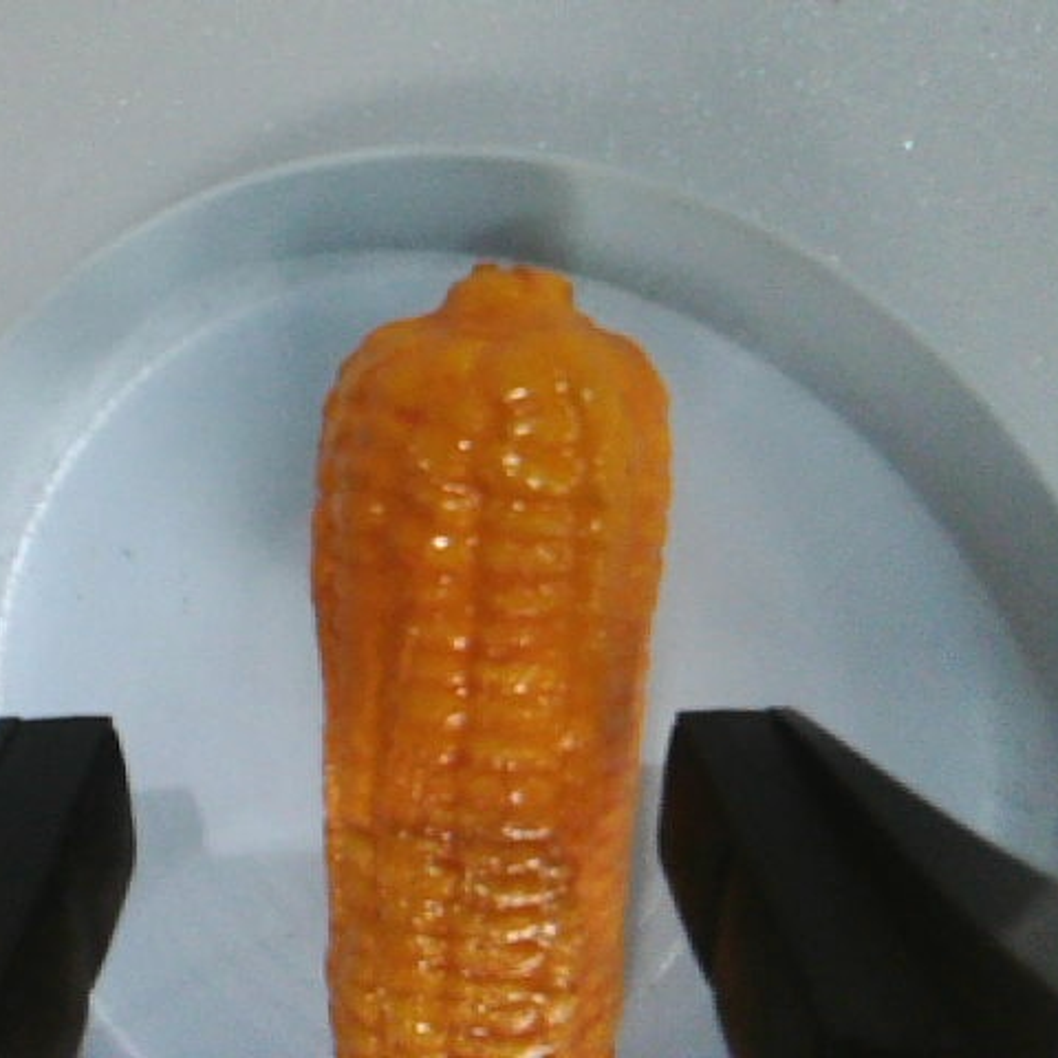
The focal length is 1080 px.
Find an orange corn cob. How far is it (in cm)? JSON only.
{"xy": [497, 452], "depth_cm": 11.9}
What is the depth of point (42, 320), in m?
0.16
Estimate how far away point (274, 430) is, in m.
0.17
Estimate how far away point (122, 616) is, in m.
0.18
